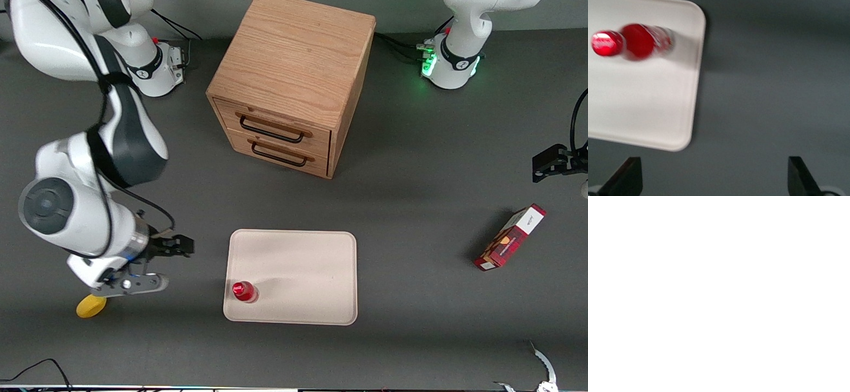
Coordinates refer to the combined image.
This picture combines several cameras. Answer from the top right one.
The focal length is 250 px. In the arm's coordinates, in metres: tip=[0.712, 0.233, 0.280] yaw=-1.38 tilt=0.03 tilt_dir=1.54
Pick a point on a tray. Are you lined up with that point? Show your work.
Tray: at (596, 95)
Going straight down, the gripper lands at: (728, 85)
Offset right in the image ≈ -0.244 m
Offset up in the image ≈ -0.013 m
Image right, in the arm's axes = (cos(yaw), sin(yaw)) = (cos(-1.38), sin(-1.38)) = (0.190, -0.982)
Image up, in the arm's axes = (-sin(yaw), cos(yaw)) = (0.982, 0.190)
Move = offset right · image right + offset up · image up = -0.244 · (0.190, -0.982) + (-0.013) · (0.982, 0.190) = (-0.059, 0.237) m
Goal = tip + move = (0.712, 0.233) + (-0.059, 0.237) = (0.653, 0.470) m
Length of the move = √((-0.059)² + 0.237²) = 0.244 m
Lined up (within 0.02 m)? 0.244 ≥ 0.02, so no
